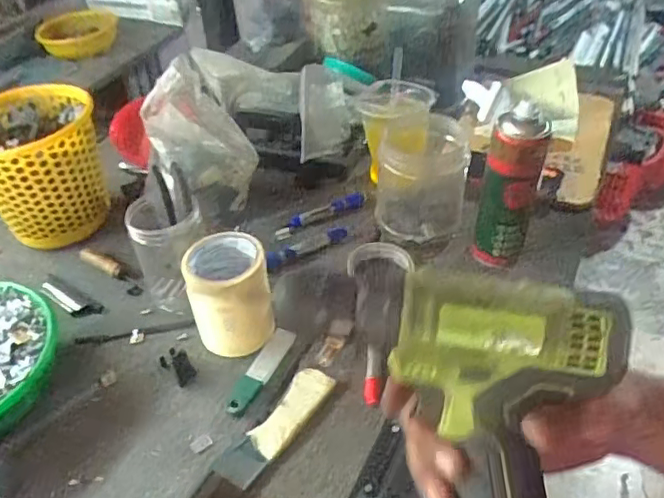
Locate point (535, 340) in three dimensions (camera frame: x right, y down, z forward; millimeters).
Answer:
(103, 46, 310)

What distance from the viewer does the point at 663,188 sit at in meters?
2.55

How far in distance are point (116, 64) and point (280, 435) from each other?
1.18 m

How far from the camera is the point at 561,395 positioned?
31.9 centimetres

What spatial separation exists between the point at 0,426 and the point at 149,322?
0.694ft

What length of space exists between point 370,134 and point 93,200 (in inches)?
17.05

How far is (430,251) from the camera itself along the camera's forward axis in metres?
0.83

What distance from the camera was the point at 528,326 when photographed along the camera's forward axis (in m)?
0.31

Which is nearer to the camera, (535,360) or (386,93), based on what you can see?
(535,360)

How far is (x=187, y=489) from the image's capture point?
1.875 feet

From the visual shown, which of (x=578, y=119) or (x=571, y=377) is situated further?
(x=578, y=119)

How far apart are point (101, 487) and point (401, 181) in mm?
528

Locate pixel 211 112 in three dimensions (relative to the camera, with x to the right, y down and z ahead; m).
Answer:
(-0.162, -0.183, 0.787)

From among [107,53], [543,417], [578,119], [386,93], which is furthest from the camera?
[107,53]

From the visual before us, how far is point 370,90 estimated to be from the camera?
906 millimetres

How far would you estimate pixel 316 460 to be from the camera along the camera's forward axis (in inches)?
23.84

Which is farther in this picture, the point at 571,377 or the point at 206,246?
the point at 206,246

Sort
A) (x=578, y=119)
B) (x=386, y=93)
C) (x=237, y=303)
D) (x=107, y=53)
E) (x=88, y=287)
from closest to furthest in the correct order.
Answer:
(x=237, y=303)
(x=88, y=287)
(x=386, y=93)
(x=578, y=119)
(x=107, y=53)

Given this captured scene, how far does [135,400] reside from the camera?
66.7 centimetres

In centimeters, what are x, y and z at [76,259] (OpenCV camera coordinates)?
(-35.9, 1.5, 81.1)

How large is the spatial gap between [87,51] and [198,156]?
857 mm

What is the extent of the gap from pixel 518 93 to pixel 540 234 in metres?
0.38

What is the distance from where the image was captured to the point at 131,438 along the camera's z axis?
62.8 centimetres
